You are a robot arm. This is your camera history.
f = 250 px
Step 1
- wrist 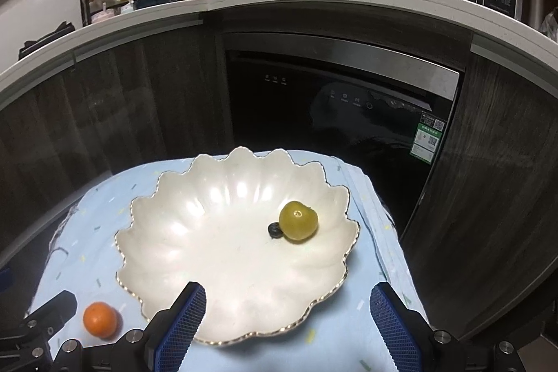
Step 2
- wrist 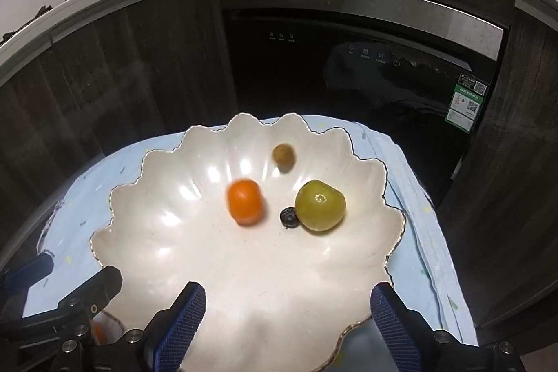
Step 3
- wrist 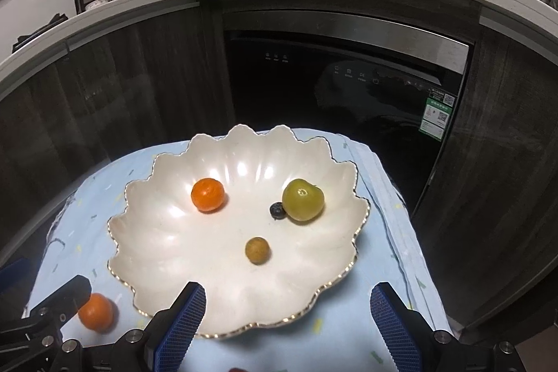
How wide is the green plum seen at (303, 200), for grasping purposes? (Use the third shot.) Roughly 4.9 cm.
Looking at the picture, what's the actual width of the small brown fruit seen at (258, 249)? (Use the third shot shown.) Somewhere near 2.6 cm.
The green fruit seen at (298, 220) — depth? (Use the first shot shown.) About 29.7 cm.
